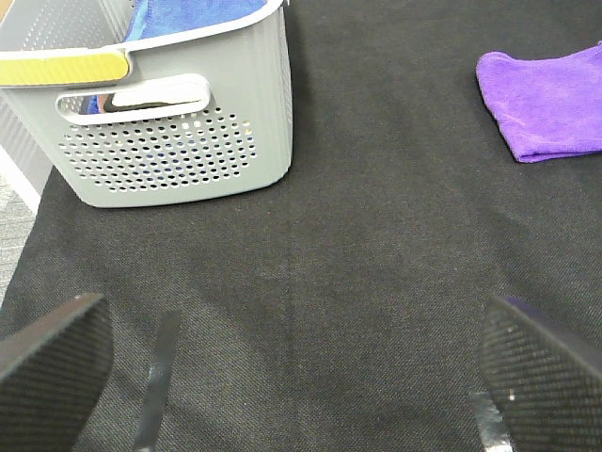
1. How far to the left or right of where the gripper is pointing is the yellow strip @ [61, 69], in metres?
left by 0.162
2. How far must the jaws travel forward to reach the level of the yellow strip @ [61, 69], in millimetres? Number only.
240
